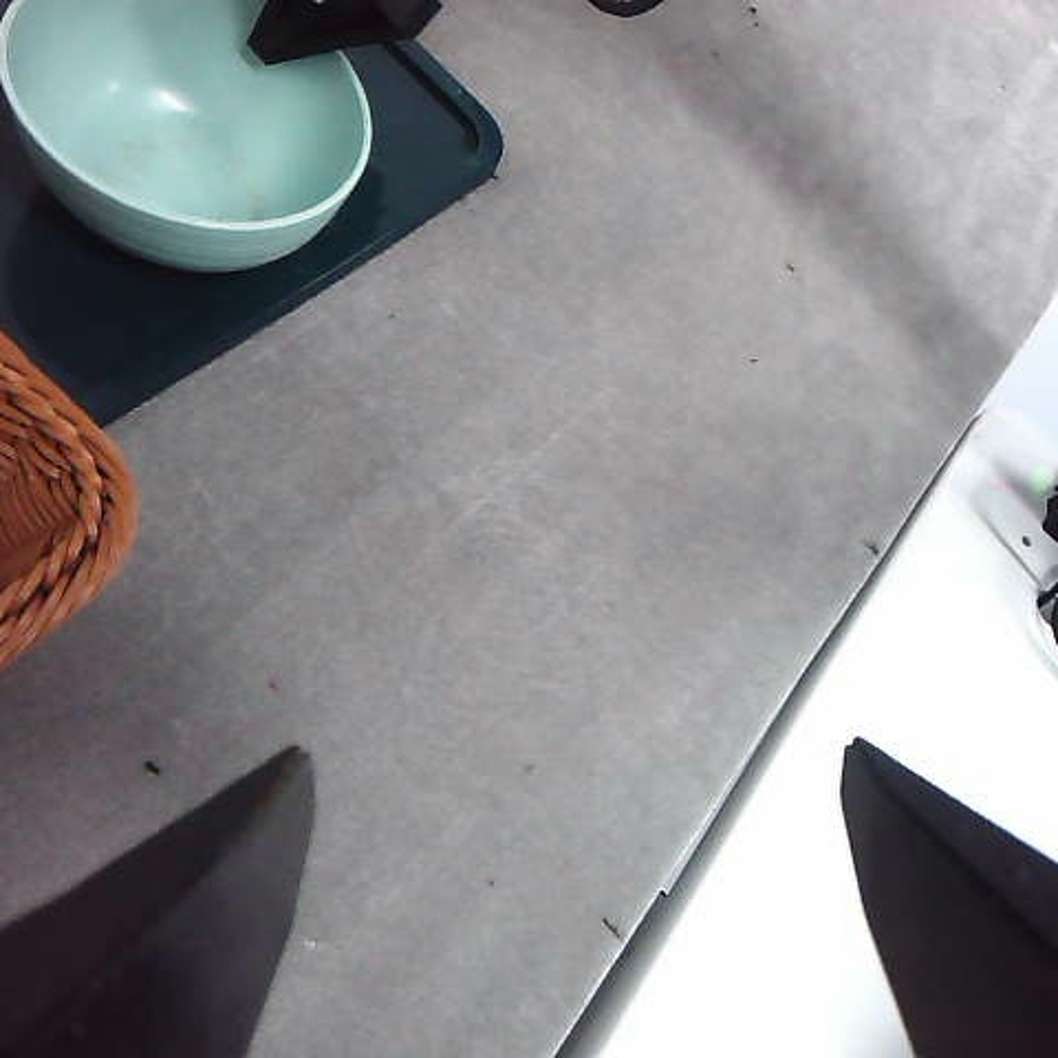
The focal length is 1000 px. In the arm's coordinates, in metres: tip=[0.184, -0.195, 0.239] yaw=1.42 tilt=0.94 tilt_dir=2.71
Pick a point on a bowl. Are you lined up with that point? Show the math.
Bowl: at (208, 159)
Where the gripper would land if it went straight down: (327, 980)
Error right in the picture ~ -0.087 m
Error up in the picture ~ 0.295 m
Picture right, in the arm's axes = (cos(yaw), sin(yaw)) = (cos(1.42), sin(1.42)) = (0.150, 0.989)
Picture up, in the arm's axes = (-sin(yaw), cos(yaw)) = (-0.989, 0.150)
Move = error right * picture right + error up * picture up = -0.087 * (0.150, 0.989) + 0.295 * (-0.989, 0.150) = (-0.305, -0.042) m
Goal = tip + move = (0.184, -0.195) + (-0.305, -0.042) = (-0.121, -0.237) m
Length of the move = sqrt((-0.305)**2 + (-0.042)**2) = 0.308 m
Lined up (within 0.02 m)? 0.308 >= 0.02, so no
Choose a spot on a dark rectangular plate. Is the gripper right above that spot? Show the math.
Dark rectangular plate: at (115, 325)
Where the gripper would land if it went straight down: (327, 980)
Error right in the picture ~ -0.102 m
Error up in the picture ~ 0.207 m
Picture right, in the arm's axes = (cos(yaw), sin(yaw)) = (cos(1.42), sin(1.42)) = (0.150, 0.989)
Picture up, in the arm's axes = (-sin(yaw), cos(yaw)) = (-0.989, 0.150)
Move = error right * picture right + error up * picture up = -0.102 * (0.150, 0.989) + 0.207 * (-0.989, 0.150) = (-0.220, -0.070) m
Goal = tip + move = (0.184, -0.195) + (-0.220, -0.070) = (-0.036, -0.265) m
Length of the move = sqrt((-0.220)**2 + (-0.070)**2) = 0.231 m
Lined up (within 0.02 m)? 0.231 >= 0.02, so no
